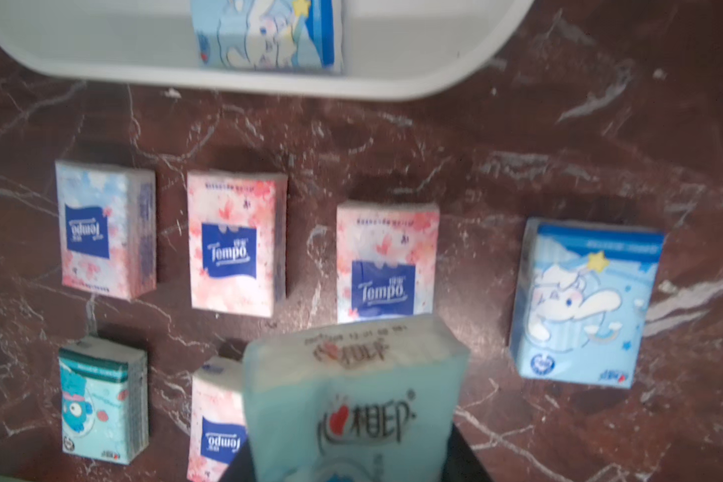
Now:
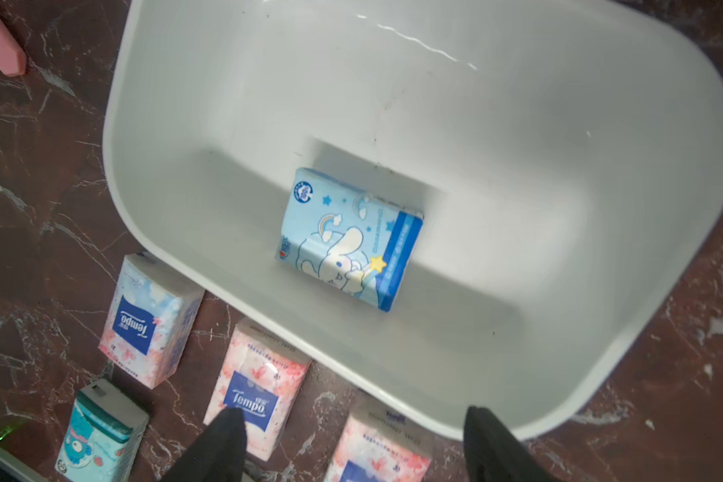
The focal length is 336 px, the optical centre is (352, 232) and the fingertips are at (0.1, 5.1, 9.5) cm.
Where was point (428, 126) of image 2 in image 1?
out of view
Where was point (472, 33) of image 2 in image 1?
out of view
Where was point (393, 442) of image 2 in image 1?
[390, 211]
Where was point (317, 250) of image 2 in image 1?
[235, 27]
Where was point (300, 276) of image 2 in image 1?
[231, 71]
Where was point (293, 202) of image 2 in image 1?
out of view
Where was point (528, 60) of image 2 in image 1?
out of view
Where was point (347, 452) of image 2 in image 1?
[348, 252]
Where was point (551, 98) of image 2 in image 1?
out of view
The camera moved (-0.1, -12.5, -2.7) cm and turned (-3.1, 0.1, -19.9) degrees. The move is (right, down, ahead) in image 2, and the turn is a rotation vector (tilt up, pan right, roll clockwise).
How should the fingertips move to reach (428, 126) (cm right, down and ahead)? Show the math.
Same point in image 1: out of view, so can't triangulate
Estimated depth ≈ 18.8 cm
Right of the camera ≈ 4.3 cm
Down from the camera ≈ -5.5 cm
Offset = (right, down, depth) − fingertips = (4.3, -5.5, 18.8) − (0.1, 5.1, 9.5) = (4.2, -10.6, 9.3) cm
Between the fingers? no
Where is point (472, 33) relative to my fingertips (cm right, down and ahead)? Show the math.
Same point in image 1: out of view, so can't triangulate
Estimated depth ≈ 15.6 cm
Right of the camera ≈ 5.6 cm
Down from the camera ≈ -8.7 cm
Offset = (right, down, depth) − fingertips = (5.6, -8.7, 15.6) − (0.1, 5.1, 9.5) = (5.5, -13.8, 6.1) cm
Between the fingers? no
